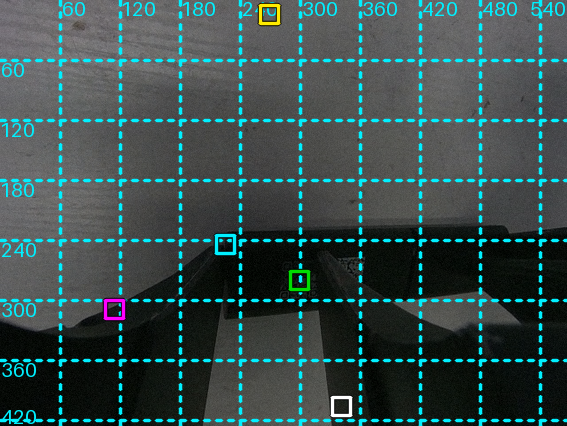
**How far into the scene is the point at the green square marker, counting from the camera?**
Roughly 15.0 cm from the viewpoint.

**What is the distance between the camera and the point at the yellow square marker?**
Somewhere near 13.0 cm.

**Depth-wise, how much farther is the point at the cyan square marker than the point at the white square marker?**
6.1 cm, approximately.

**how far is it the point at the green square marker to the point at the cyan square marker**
They're about 3.5 cm apart.

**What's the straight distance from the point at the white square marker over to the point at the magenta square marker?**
Roughly 6.0 cm.

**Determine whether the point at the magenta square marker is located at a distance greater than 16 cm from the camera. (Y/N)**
N

